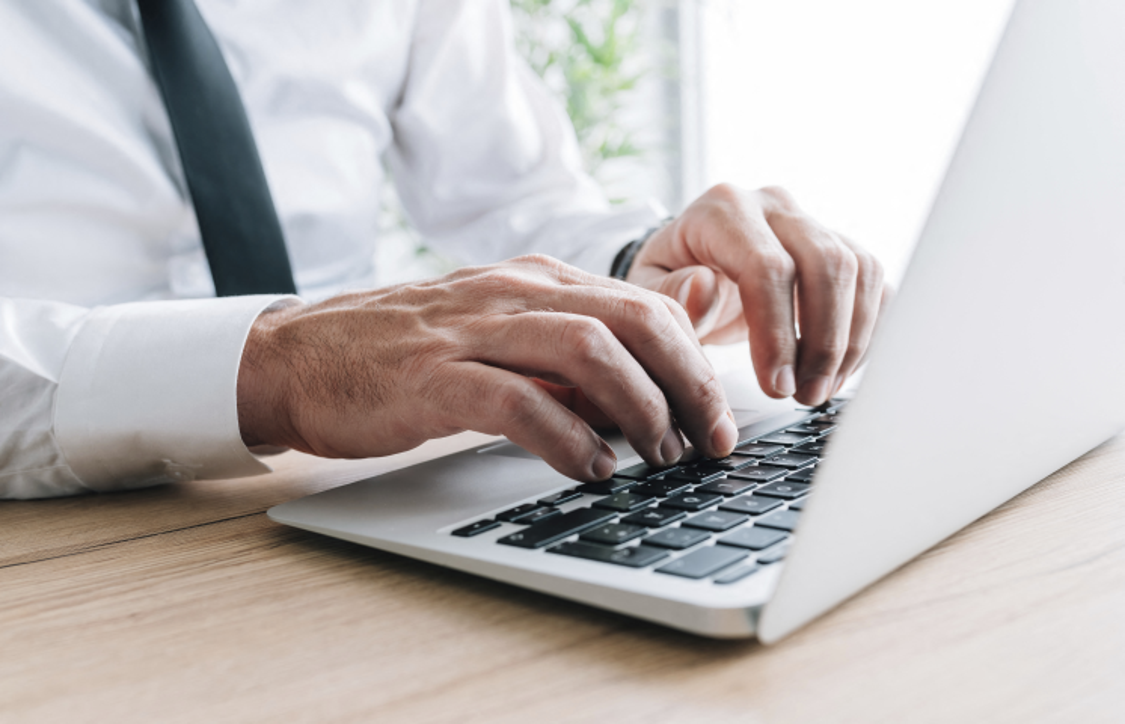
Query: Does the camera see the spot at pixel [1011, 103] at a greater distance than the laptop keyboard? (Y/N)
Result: N.
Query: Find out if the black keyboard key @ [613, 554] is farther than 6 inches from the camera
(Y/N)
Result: Y.
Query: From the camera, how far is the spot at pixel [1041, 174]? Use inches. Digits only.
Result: 12.7
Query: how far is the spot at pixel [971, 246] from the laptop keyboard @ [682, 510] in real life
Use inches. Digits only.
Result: 5.1
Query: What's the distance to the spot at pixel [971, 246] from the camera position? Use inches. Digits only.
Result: 12.1
